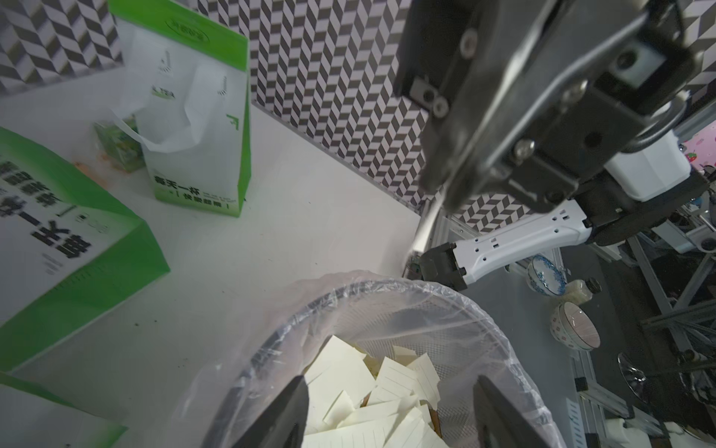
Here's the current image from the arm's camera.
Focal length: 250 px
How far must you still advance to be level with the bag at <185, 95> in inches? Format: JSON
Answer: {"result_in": 10.4}
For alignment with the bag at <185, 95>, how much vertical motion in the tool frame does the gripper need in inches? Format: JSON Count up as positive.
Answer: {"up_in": 3.8}
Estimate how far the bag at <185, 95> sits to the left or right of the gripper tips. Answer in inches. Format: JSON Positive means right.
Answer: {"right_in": -8.8}
